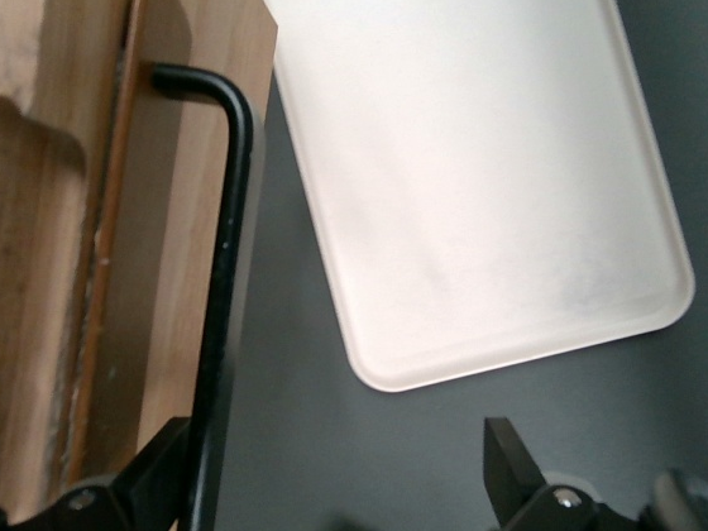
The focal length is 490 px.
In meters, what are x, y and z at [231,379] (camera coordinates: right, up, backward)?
(-0.033, -0.031, -0.132)

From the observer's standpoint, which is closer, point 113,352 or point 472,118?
point 113,352

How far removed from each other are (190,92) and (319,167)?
0.269 m

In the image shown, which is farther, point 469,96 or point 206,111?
point 469,96

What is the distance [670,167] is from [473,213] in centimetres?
15.5

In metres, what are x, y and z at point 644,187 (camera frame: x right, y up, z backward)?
(0.226, 0.061, -0.370)

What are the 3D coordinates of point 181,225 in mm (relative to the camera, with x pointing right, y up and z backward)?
(-59, 14, -169)

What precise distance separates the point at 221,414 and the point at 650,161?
1.238ft

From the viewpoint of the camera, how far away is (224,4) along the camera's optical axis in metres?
0.185

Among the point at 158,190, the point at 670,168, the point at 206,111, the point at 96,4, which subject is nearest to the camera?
the point at 96,4

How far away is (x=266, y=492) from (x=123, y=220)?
346mm

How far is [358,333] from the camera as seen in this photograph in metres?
0.401

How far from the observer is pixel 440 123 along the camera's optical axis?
39.0cm

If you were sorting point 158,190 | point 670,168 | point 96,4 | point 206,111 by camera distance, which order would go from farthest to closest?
1. point 670,168
2. point 206,111
3. point 158,190
4. point 96,4

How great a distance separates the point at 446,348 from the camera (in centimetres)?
39.2

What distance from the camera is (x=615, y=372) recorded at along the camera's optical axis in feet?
1.235

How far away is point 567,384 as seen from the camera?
0.381 meters

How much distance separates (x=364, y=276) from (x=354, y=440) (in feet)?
0.447

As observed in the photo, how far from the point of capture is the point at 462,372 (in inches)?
15.38

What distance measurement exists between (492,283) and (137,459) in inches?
12.47

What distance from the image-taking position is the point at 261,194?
412 millimetres

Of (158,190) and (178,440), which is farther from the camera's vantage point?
(158,190)

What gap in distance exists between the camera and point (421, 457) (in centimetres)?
39.7
